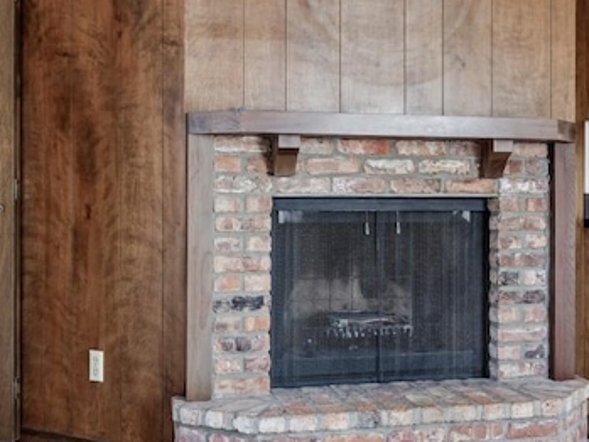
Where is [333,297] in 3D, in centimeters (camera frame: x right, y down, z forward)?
(14, 28, 335)

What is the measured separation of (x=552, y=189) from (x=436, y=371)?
2.71ft

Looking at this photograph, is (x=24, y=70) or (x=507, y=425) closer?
(x=507, y=425)

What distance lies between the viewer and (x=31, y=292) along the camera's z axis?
3.61 metres

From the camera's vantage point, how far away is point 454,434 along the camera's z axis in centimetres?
303

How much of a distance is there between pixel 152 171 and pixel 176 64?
382 millimetres

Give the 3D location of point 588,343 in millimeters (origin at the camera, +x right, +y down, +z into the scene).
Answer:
(1189, 497, 3613)

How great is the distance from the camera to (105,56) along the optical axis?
336cm

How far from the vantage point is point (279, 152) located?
3081 mm

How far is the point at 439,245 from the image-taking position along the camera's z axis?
3428 millimetres

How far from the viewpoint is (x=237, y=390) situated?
3151 mm

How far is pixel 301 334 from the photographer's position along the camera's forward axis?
3312 mm

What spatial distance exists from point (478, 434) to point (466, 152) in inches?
40.1

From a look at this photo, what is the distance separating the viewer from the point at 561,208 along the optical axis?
3.42m

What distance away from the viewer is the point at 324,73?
3.16m

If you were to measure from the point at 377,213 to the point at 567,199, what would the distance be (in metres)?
0.75

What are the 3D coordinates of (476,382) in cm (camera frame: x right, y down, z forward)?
(68, 60, 336)

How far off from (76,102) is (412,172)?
1274 mm

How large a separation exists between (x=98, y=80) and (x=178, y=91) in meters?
0.39
